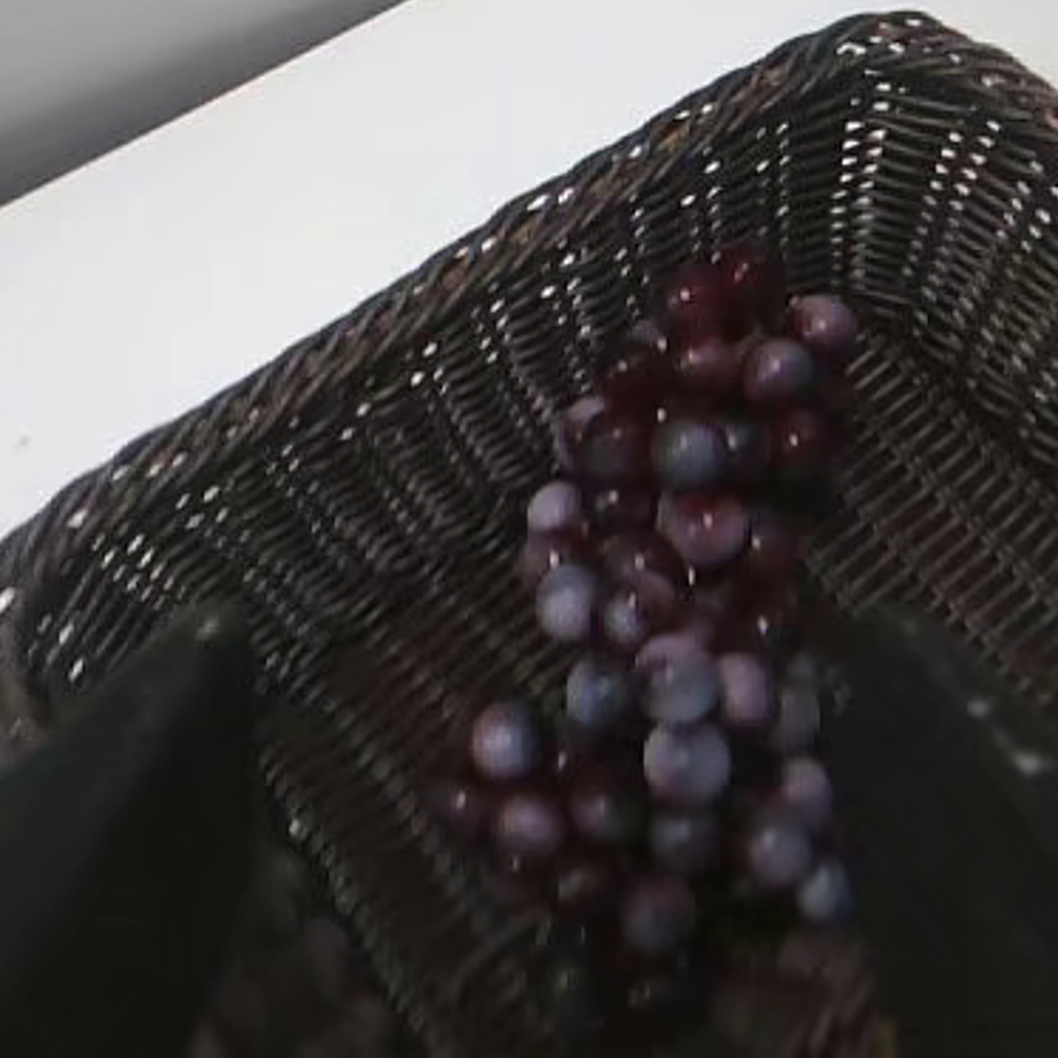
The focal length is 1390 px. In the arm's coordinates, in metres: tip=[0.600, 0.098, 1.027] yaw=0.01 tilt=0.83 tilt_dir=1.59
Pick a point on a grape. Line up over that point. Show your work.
Grape: at (670, 648)
Where the gripper would land: (535, 924)
Error right in the picture ≈ 0.033 m
Error up in the picture ≈ 0.061 m
Picture right, in the arm's axes = (cos(yaw), sin(yaw)) = (cos(0.01), sin(0.01)) = (1.000, 0.010)
Picture up, in the arm's axes = (-sin(yaw), cos(yaw)) = (-0.010, 1.000)
Move = error right × picture right + error up × picture up = 0.033 × (1.000, 0.010) + 0.061 × (-0.010, 1.000) = (0.032, 0.061) m
Target = tip + move = (0.600, 0.098) + (0.032, 0.061) = (0.632, 0.159) m
Distance to move = √(0.032² + 0.061²) = 0.069 m
Lined up to begin with (within 0.02 m)? 0.069 ≥ 0.02, so no
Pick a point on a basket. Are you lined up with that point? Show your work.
Basket: at (1039, 262)
Where the gripper would land: (535, 924)
Error right in the picture ≈ 0.129 m
Error up in the picture ≈ 0.158 m
Picture right, in the arm's axes = (cos(yaw), sin(yaw)) = (cos(0.01), sin(0.01)) = (1.000, 0.010)
Picture up, in the arm's axes = (-sin(yaw), cos(yaw)) = (-0.010, 1.000)
Move = error right × picture right + error up × picture up = 0.129 × (1.000, 0.010) + 0.158 × (-0.010, 1.000) = (0.127, 0.159) m
Target = tip + move = (0.600, 0.098) + (0.127, 0.159) = (0.727, 0.257) m
Distance to move = √(0.127² + 0.159²) = 0.203 m
Lined up (within 0.02 m)? 0.203 ≥ 0.02, so no
